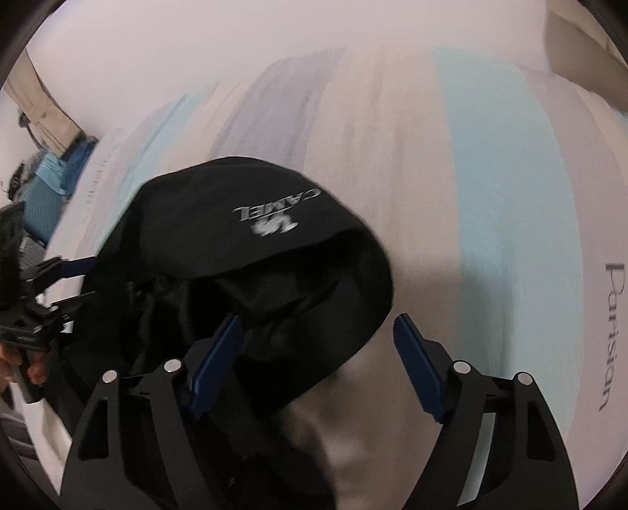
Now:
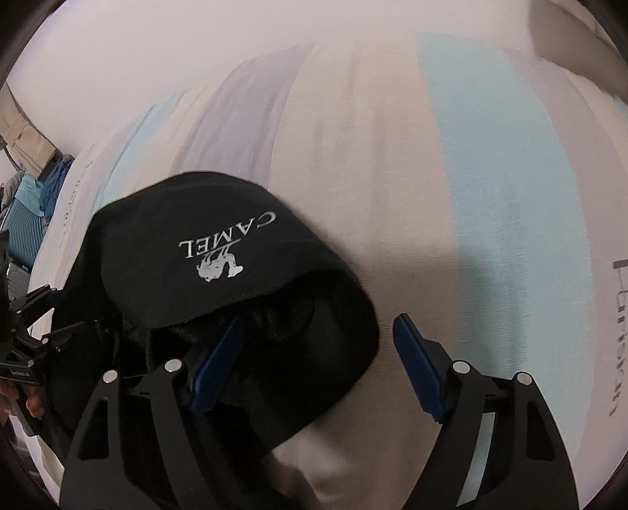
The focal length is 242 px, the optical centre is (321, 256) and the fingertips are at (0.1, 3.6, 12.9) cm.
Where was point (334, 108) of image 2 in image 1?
[363, 108]
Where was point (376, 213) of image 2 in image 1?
[395, 202]
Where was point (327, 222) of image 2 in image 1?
[355, 206]
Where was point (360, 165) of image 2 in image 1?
[383, 160]
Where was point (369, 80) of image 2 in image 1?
[393, 86]
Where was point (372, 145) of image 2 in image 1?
[394, 144]
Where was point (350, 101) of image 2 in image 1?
[377, 104]
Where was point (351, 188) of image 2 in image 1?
[375, 180]
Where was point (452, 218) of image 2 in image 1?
[458, 211]
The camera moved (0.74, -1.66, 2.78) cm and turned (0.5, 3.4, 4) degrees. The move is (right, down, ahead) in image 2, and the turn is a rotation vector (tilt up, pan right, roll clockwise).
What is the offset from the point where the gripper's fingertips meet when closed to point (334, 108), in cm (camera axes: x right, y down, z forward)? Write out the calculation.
In image 1: (363, 108)
Lens distortion: too large to triangulate
Estimated depth ≈ 19.0 cm
Right of the camera ≈ 1.2 cm
Down from the camera ≈ -13.5 cm
Offset = (right, down, depth) − fingertips = (1.2, -13.5, 19.0) − (0.1, 3.6, 12.9) = (1.1, -17.1, 6.1) cm
Between the fingers? no
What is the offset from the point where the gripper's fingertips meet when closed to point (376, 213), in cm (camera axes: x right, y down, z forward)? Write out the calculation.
In image 1: (395, 202)
Lens distortion: too large to triangulate
Estimated depth ≈ 14.8 cm
Right of the camera ≈ 3.5 cm
Down from the camera ≈ -2.7 cm
Offset = (right, down, depth) − fingertips = (3.5, -2.7, 14.8) − (0.1, 3.6, 12.9) = (3.4, -6.3, 1.9) cm
Between the fingers? no
